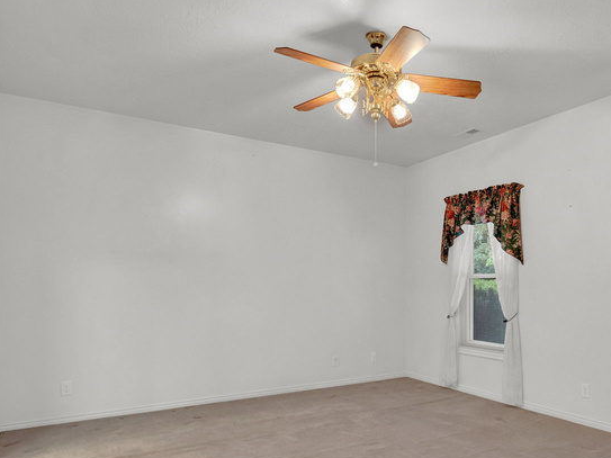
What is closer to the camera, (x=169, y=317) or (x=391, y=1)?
(x=391, y=1)

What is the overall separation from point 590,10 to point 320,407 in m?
3.95

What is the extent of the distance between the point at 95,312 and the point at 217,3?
9.99 feet

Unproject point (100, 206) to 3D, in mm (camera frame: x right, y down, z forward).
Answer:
(-1825, -166, 5018)

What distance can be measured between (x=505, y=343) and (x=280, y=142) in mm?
3279

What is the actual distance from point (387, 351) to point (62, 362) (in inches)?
139

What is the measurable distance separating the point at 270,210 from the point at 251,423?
2.36m

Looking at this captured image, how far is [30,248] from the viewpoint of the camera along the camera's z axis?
474 centimetres

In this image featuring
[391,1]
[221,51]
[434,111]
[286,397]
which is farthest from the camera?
[286,397]

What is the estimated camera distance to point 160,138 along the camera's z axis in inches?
208

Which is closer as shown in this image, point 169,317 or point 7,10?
point 7,10

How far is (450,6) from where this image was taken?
9.45 feet

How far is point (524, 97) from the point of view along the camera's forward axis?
160 inches

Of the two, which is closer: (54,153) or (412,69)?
(412,69)

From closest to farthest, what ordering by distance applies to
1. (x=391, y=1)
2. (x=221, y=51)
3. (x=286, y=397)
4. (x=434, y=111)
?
1. (x=391, y=1)
2. (x=221, y=51)
3. (x=434, y=111)
4. (x=286, y=397)

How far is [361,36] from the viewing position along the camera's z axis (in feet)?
10.9

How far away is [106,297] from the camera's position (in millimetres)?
4923

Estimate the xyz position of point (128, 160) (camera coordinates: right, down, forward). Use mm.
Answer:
(-1608, -608, 5163)

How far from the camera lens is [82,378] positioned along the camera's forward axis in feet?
15.5

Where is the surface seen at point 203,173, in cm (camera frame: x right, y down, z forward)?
(-99, -53, 544)

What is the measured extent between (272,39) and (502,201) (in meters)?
2.79

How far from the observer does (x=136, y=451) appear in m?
3.74

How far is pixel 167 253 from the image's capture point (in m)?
5.20
